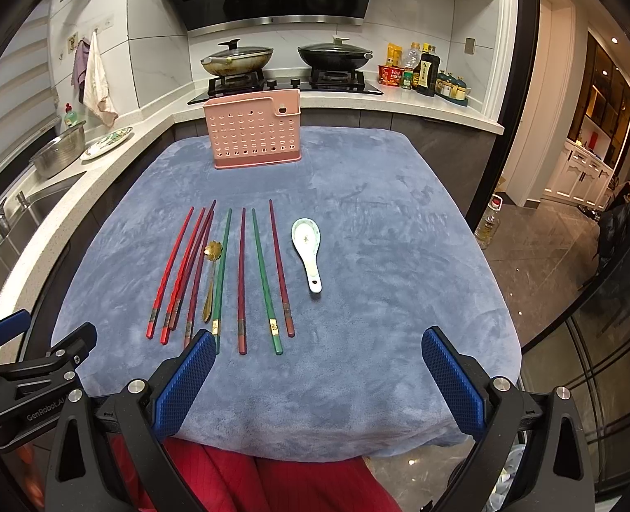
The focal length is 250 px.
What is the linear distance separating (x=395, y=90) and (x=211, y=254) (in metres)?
1.117

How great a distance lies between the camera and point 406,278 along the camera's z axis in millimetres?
309

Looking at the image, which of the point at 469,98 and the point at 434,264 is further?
the point at 469,98

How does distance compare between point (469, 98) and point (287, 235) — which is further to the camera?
point (469, 98)

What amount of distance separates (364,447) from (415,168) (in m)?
0.522

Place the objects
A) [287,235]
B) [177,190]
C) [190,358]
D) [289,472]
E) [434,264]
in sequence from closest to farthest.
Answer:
1. [190,358]
2. [289,472]
3. [434,264]
4. [287,235]
5. [177,190]

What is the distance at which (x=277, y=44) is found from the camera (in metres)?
0.977

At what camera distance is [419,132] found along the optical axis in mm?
838

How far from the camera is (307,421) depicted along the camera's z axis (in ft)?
0.652

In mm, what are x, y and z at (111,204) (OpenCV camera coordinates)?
(-507, -130, 474)

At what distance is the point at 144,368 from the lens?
8.74 inches

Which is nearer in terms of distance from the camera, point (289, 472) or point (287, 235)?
point (289, 472)

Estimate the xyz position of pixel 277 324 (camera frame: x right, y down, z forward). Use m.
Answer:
(-0.040, 0.074, 0.268)

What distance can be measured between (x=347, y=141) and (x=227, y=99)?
0.990 ft

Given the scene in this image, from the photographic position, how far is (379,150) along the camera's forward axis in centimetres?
55.8

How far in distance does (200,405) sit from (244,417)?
48mm

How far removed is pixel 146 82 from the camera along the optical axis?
0.656 meters

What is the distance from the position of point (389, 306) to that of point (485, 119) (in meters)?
1.038

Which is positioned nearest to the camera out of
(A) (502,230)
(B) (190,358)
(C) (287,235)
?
(B) (190,358)

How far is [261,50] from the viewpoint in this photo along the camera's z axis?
790 mm

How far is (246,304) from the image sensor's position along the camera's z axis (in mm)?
284

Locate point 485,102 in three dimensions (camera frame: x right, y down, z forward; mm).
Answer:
(768, -705, 806)

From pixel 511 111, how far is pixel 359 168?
91.8cm
